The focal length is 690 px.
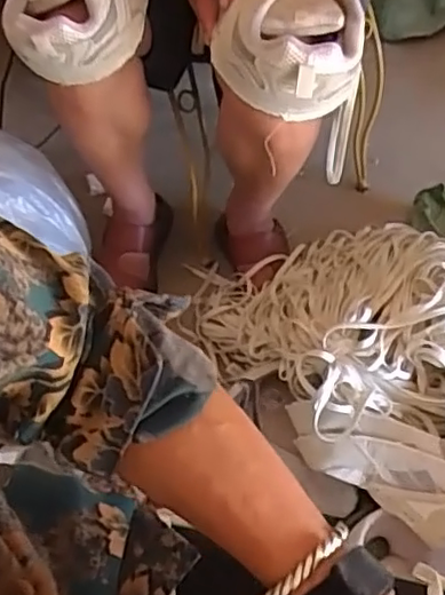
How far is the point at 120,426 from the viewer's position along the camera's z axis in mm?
308

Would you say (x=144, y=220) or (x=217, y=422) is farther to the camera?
(x=144, y=220)

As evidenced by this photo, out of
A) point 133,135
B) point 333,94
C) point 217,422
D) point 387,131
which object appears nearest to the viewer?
point 217,422

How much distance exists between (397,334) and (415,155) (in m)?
0.795

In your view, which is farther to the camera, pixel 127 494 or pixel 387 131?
pixel 387 131

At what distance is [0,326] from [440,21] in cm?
177.1

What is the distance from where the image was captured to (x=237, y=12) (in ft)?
2.437

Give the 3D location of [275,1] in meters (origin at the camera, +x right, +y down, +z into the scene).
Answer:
(0.053, -0.302, 0.719)

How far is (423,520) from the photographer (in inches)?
29.47

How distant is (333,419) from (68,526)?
41.7 centimetres

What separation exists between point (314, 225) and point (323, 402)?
0.613 metres

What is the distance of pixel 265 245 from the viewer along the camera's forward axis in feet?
3.573

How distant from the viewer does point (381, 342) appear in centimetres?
78.9

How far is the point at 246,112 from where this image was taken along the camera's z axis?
29.67 inches

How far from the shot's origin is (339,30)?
28.21 inches

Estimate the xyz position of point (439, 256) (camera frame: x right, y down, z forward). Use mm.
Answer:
(282, -52, 912)

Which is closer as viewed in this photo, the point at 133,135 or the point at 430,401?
the point at 430,401

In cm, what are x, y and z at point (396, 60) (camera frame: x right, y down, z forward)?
(43.9, -59.9, 178.8)

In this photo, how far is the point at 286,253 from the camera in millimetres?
1094

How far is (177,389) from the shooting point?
31.0 centimetres

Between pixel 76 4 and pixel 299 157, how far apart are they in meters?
0.299

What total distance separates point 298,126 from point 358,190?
1.879 feet

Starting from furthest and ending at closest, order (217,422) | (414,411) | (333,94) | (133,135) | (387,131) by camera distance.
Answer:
(387,131), (133,135), (414,411), (333,94), (217,422)
